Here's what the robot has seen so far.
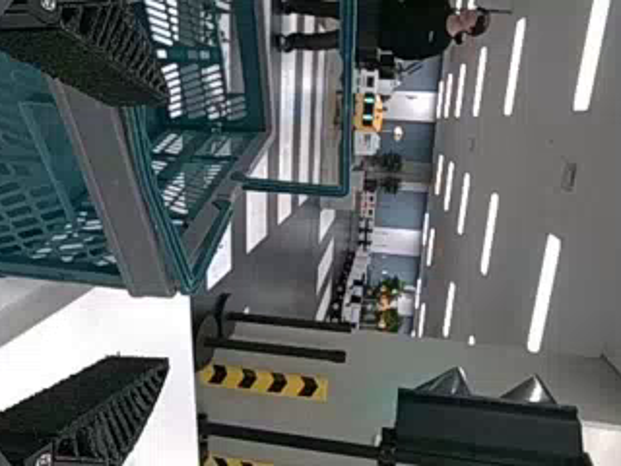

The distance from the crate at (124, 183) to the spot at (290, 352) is 2.33 m.
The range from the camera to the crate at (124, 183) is 0.26 m.
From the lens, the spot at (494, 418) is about 1.64 m away.
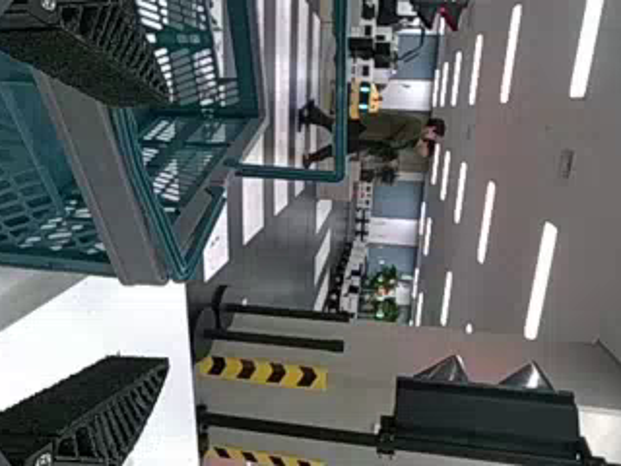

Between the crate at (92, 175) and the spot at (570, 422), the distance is 1.93 m.
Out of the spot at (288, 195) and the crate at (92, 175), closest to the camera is the crate at (92, 175).
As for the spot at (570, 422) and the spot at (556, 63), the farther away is the spot at (556, 63).
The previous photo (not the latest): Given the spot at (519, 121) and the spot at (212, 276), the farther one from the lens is the spot at (519, 121).
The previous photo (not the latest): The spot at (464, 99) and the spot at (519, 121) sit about 4.54 m from each other.
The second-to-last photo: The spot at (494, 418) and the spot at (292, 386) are 1.23 m apart.
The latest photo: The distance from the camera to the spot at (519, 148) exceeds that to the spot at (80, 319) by 4.62 m.
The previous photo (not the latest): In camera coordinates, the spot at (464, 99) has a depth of 9.50 m.
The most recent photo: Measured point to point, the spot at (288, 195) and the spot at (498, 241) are 3.01 m apart.
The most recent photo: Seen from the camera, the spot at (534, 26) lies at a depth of 4.83 m.
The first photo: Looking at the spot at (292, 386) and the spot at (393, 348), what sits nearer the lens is the spot at (292, 386).
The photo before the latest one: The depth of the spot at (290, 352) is 2.47 m.
